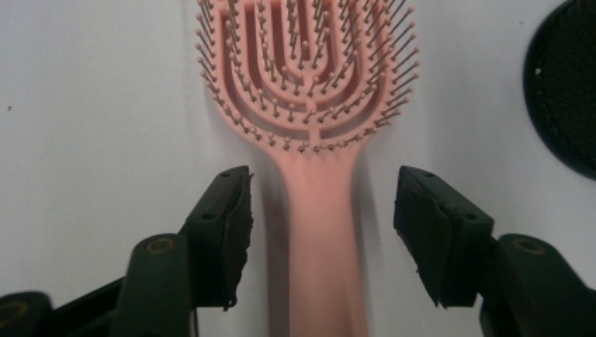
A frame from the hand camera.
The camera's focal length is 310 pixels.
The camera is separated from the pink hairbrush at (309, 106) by 10.6 cm.
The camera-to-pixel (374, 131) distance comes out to 10.7 cm.
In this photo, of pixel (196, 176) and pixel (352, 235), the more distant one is pixel (196, 176).
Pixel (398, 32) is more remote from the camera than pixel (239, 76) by 2.1 cm.
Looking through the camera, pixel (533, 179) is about 12.7 cm away.
